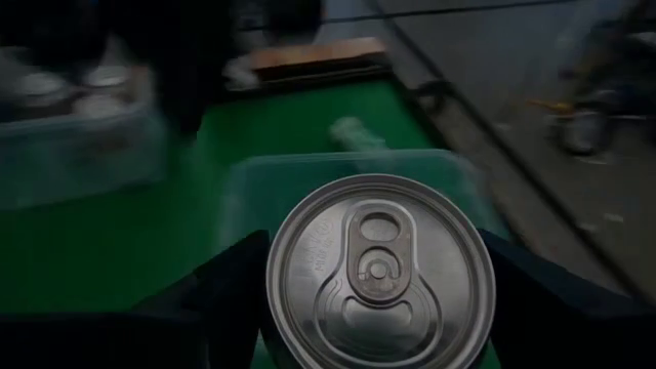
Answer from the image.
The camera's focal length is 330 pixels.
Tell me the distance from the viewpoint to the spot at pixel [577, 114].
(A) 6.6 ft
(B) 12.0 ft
A

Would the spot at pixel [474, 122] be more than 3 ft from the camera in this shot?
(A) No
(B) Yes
B

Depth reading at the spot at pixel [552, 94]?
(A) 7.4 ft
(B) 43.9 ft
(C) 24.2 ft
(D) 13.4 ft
A

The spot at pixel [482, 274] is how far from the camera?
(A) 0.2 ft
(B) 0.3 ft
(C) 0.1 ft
B

